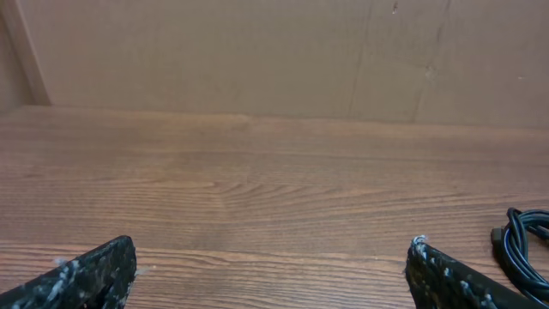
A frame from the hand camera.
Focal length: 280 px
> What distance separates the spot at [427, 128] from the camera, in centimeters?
Depth: 60.3cm.
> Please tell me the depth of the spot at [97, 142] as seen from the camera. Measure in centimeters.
Approximately 48.7cm.
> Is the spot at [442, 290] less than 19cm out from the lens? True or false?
True
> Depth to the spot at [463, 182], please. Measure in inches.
That's 17.0in.
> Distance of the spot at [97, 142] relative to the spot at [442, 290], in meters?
Around 0.549m, point to point.
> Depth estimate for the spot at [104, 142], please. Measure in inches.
The camera is 19.2in from the spot at [104, 142].
